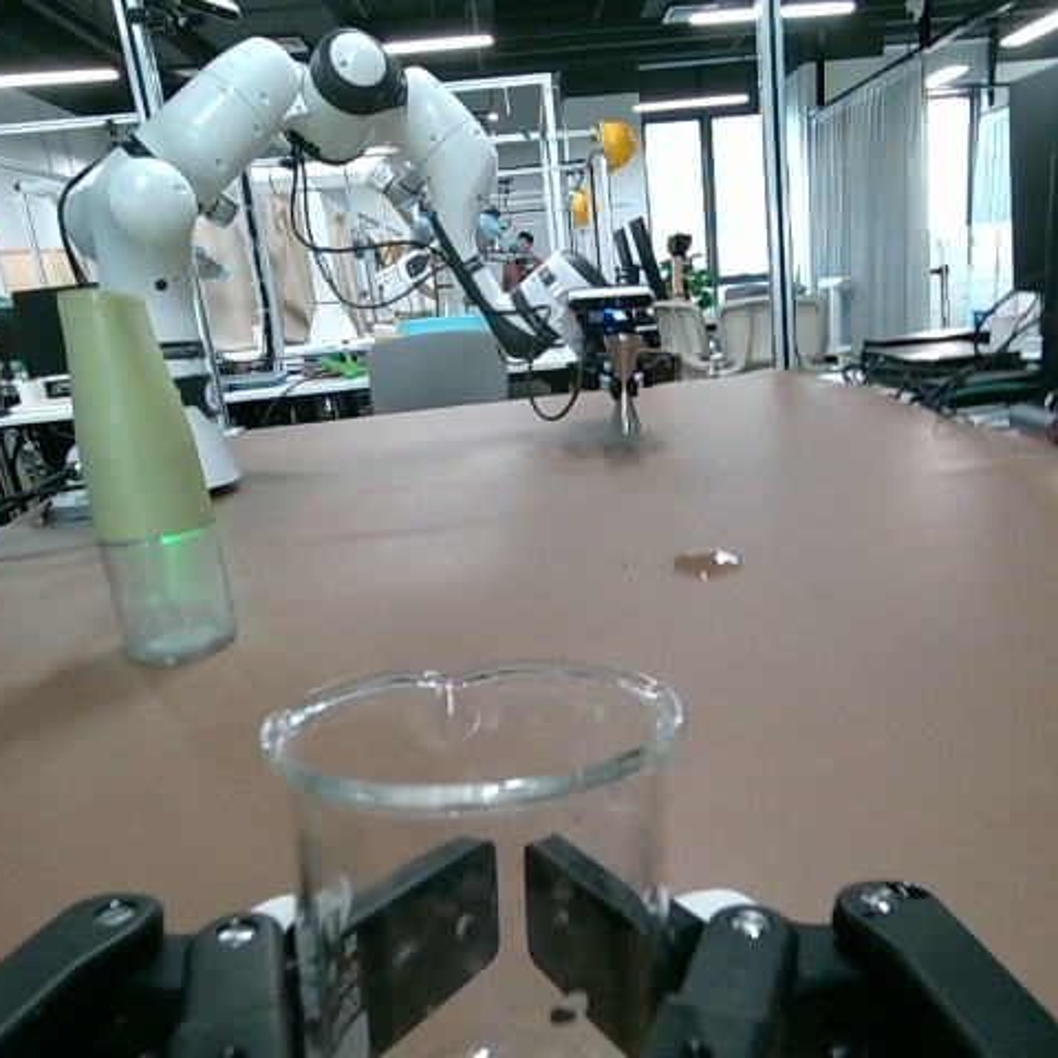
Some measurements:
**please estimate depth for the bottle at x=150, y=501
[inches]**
20.9in

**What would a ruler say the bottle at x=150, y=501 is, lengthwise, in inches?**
9.1in

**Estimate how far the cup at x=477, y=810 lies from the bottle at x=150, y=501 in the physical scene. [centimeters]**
50.7cm

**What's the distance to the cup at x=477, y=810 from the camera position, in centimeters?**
9.5cm

